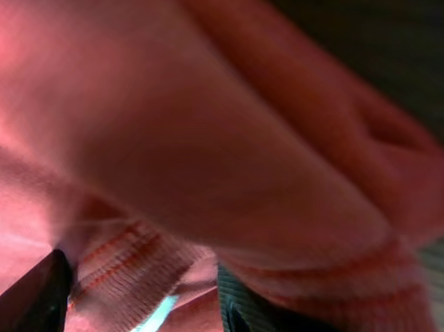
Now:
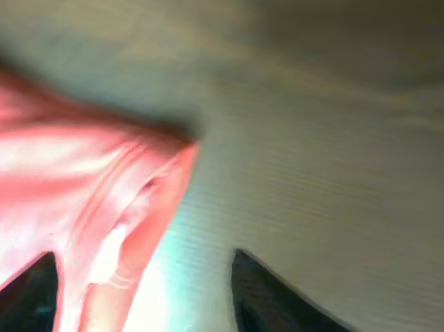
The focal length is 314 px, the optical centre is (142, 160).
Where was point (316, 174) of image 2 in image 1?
out of view
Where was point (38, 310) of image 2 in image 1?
on the gripper
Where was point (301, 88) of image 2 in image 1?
out of view
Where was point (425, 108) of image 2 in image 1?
out of view
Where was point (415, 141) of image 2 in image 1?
out of view
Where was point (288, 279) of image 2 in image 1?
out of view
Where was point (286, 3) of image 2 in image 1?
out of view
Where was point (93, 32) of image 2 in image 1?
out of view
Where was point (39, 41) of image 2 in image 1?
out of view
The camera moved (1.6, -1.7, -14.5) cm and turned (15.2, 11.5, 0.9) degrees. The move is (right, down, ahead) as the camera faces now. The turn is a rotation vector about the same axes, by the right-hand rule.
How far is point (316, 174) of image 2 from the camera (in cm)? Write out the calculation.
In image 1: out of view, so can't triangulate
Depth: about 20.5 cm
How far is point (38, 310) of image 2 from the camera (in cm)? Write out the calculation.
In image 1: it moves with the camera, so can't triangulate
Depth: about 8.0 cm
